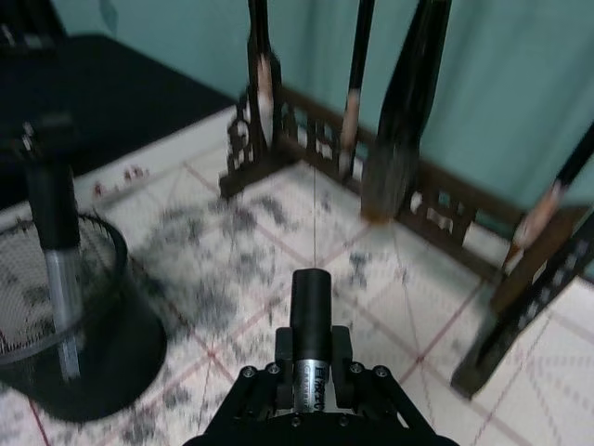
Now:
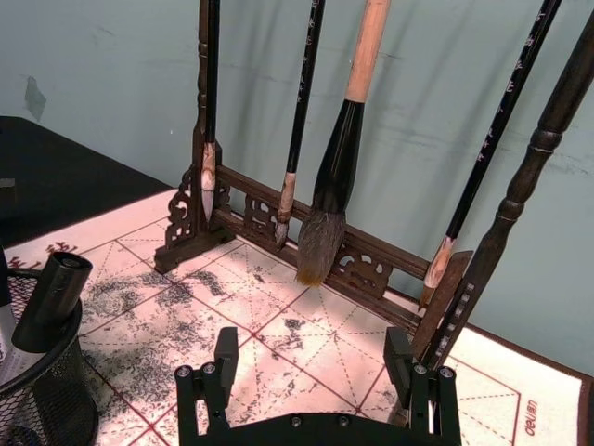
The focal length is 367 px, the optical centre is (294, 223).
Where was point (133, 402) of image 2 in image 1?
[196, 329]
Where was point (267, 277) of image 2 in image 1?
[334, 206]
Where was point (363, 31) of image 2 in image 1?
out of view
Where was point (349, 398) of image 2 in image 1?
[412, 345]
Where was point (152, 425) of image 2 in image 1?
[212, 354]
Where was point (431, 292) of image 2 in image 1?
[522, 247]
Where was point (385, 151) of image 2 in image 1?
[487, 52]
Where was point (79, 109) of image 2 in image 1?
[146, 19]
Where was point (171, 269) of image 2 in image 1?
[236, 195]
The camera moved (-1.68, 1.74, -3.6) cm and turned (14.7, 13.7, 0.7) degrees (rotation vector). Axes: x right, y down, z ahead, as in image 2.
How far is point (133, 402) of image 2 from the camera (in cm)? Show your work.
Same point in image 1: (196, 329)
Lens distortion: small
Without the rotation = (196, 329) rotated by (-14.7, -13.7, -0.7) degrees = (75, 464)
Disparity in y = 464 - 402 = 62 px
Pixels from centre = 464 - 223 = 241 px
Depth = (focal length · move down - pixels from centre · move ahead) / disparity = (367 · 1.74 - 241 · (-3.6)) / 62 = (638.58 - (-867.6)) / 62 = 1506.18 / 62 = 24.3 cm
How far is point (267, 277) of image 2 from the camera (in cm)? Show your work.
Same point in image 1: (334, 206)
Lens distortion: small
Without the rotation = (334, 206) rotated by (-14.7, -13.7, -0.7) degrees = (246, 302)
Disparity in y = 302 - 277 = 25 px
Pixels from centre = 302 - 223 = 79 px
Depth = (focal length · move down - pixels from centre · move ahead) / disparity = (367 · 1.74 - 79 · (-3.6)) / 25 = (638.58 - (-284.4)) / 25 = 922.98 / 25 = 36.9 cm
